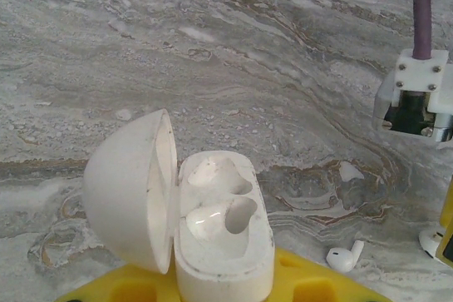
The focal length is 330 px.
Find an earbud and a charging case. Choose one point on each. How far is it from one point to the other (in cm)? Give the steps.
Earbud: at (342, 260), depth: about 21.0 cm
Charging case: at (203, 215), depth: about 7.2 cm
Difference across the image: about 10.3 cm
Depth difference = 21.0 - 7.2 = 13.8 cm
Distance = sqrt(difference across the image^2 + depth difference^2) = sqrt(10.3^2 + 13.8^2) = 17.2 cm
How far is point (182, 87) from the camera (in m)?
0.262
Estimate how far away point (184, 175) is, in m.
0.083
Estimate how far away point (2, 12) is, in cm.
25.7
